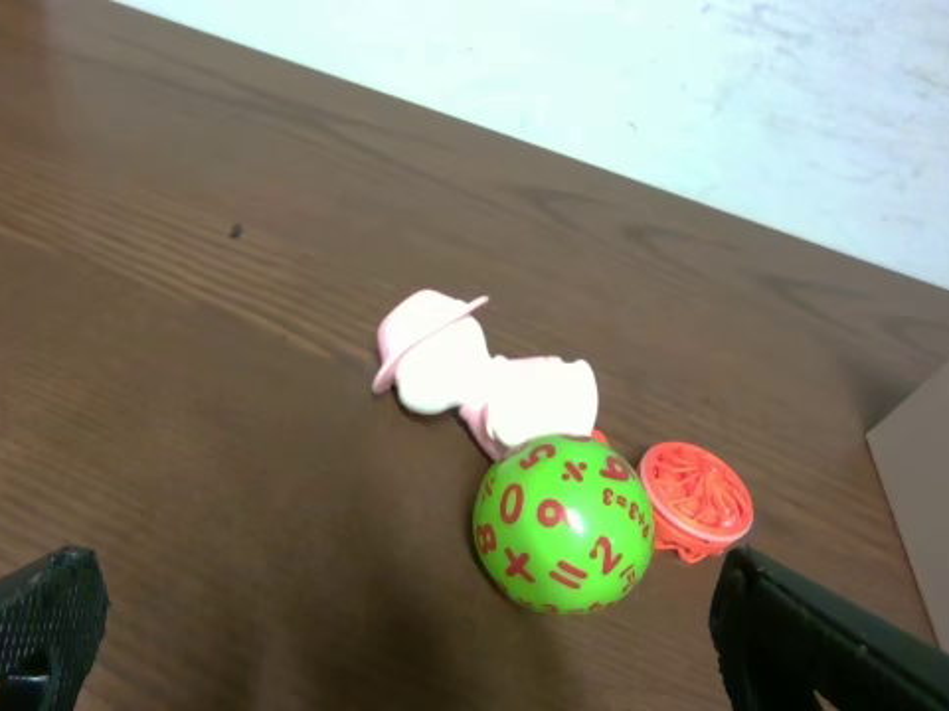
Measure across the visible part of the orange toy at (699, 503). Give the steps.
Real span ≈ 5.0 cm
Endpoints: (686, 446), (711, 553)
Span in pixels = sqrt((711 - 686)^2 + (553 - 446)^2) = 110 px
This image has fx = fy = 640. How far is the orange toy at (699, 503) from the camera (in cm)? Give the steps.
Distance = focal length * real span / span in pixels = 640 * 5.0 / 110 = 29.1 cm
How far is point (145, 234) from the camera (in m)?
0.366
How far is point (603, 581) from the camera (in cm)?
21.4
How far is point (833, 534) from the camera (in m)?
0.316
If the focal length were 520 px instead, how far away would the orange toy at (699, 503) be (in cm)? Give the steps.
Distance = focal length * real span / span in pixels = 520 * 5.0 / 110 = 23.6 cm
